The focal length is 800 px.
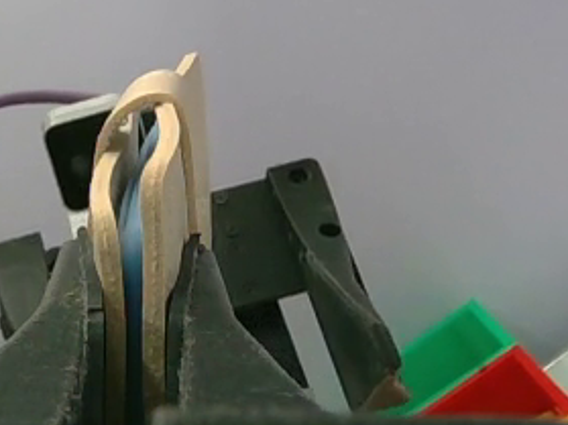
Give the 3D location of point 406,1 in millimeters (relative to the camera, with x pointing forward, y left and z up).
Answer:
(773, -115, 203)

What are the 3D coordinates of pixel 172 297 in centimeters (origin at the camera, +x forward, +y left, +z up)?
(11.7, 1.7, -1.2)

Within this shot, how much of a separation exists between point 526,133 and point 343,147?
179 millimetres

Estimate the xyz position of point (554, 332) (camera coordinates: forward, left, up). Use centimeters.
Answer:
(84.6, -26.7, -11.9)

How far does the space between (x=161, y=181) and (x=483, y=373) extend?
603 millimetres

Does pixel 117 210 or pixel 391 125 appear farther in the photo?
pixel 391 125

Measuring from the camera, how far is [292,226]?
0.983 ft

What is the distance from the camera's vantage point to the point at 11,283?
288mm

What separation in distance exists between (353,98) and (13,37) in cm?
33.3

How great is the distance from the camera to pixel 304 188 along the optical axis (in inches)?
12.45

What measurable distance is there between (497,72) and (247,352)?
74.5 cm

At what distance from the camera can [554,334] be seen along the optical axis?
2.775 feet

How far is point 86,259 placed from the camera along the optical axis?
0.409 feet

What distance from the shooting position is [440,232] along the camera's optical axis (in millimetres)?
816

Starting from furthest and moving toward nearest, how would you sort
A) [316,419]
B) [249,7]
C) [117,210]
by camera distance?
1. [249,7]
2. [117,210]
3. [316,419]

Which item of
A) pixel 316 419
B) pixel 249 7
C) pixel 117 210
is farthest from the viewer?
pixel 249 7

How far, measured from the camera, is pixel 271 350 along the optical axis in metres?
0.316

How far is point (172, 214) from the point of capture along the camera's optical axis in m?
0.126

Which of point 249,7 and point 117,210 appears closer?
point 117,210

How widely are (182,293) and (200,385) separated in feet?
0.108

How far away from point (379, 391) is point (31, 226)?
0.576 meters

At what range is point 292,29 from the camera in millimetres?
765
